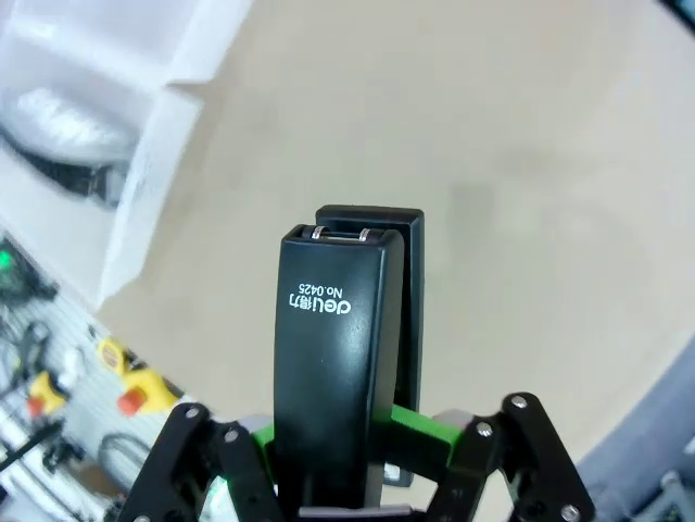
Of the point at 324,56 and the point at 22,295, the one in front from the camera's view is the point at 324,56.
In camera coordinates, the point at 236,116 has a depth of 308 mm.
Comparing the point at 429,376 with the point at 379,85, the nearer to the camera is the point at 379,85.
